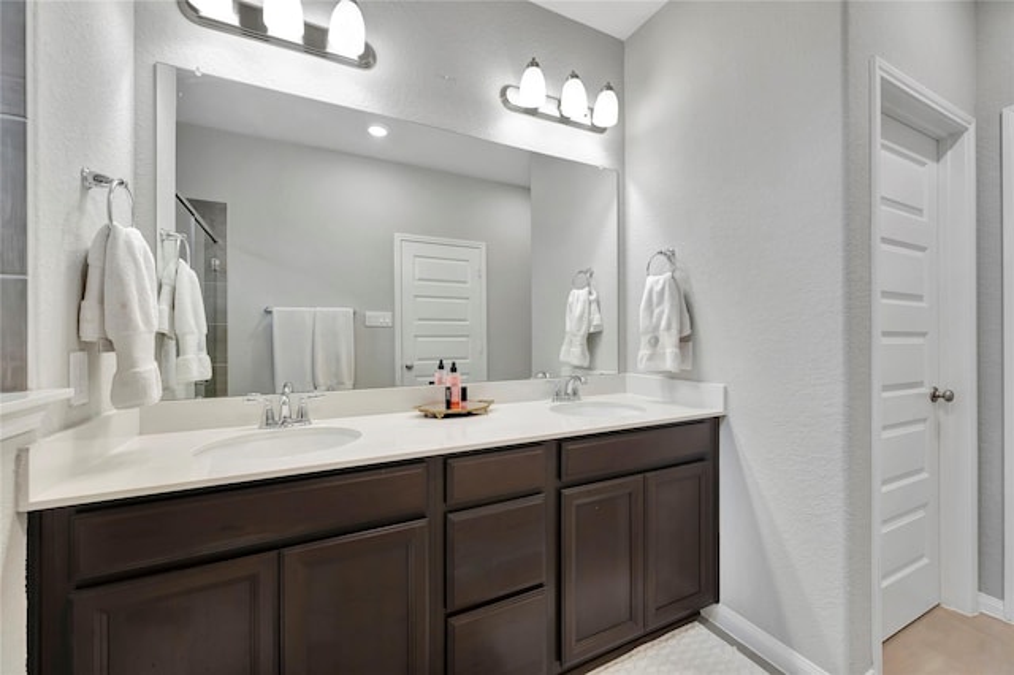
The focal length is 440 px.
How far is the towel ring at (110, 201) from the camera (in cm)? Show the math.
Edges: (123, 179), (123, 225)
Real span ≈ 12.2 cm
Span in the image = 225 - 179 = 46 px
Depth = focal length * real span / span in the image = 440 * 12.2 / 46 = 116.7 cm
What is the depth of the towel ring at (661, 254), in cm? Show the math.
Edges: (646, 262), (676, 262)
Real span ≈ 14.1 cm
Span in the image = 676 - 646 = 30 px
Depth = focal length * real span / span in the image = 440 * 14.1 / 30 = 206.8 cm
